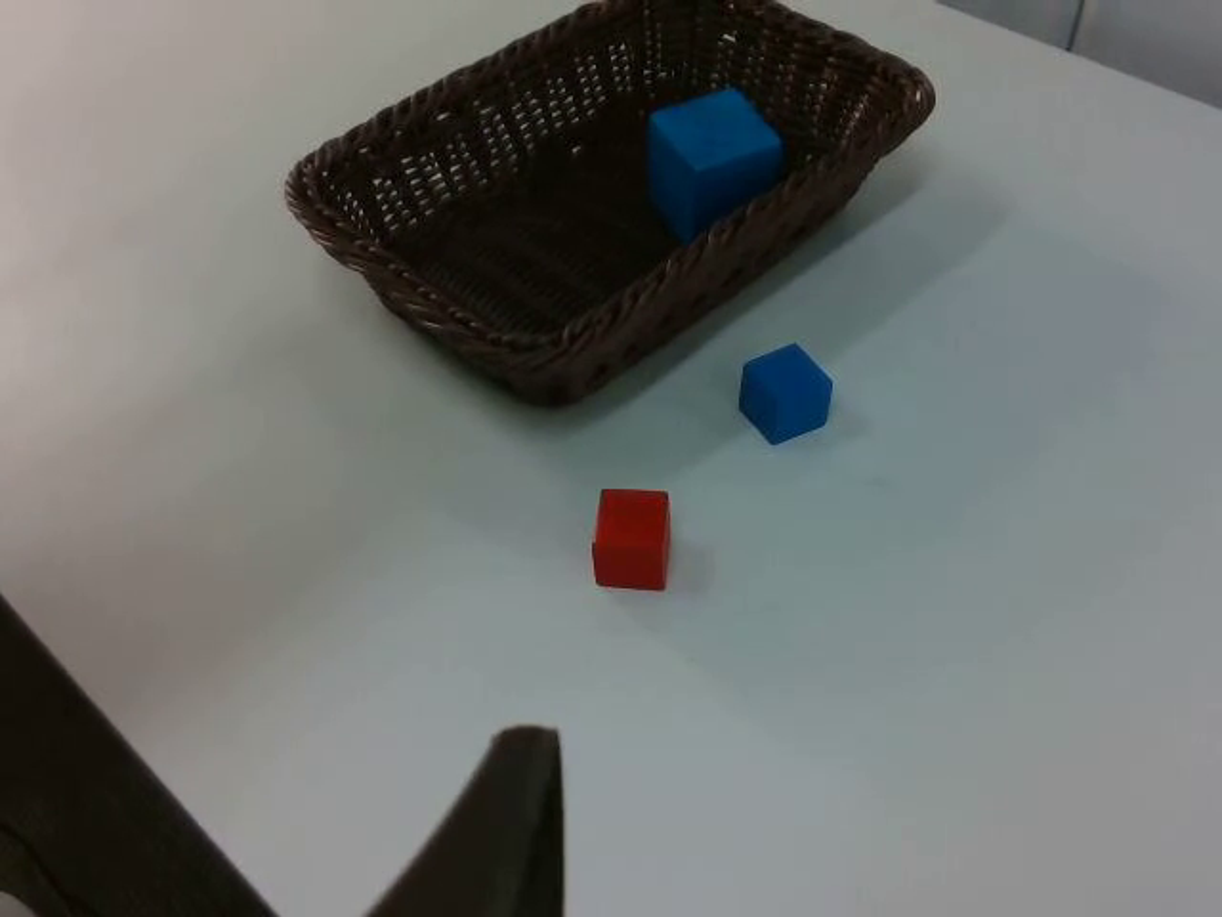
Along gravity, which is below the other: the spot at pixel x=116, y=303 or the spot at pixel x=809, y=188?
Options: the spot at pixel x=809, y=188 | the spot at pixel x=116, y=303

the spot at pixel x=116, y=303

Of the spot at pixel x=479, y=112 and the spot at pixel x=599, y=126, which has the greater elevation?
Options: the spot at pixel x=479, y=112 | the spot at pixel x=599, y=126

the spot at pixel x=479, y=112

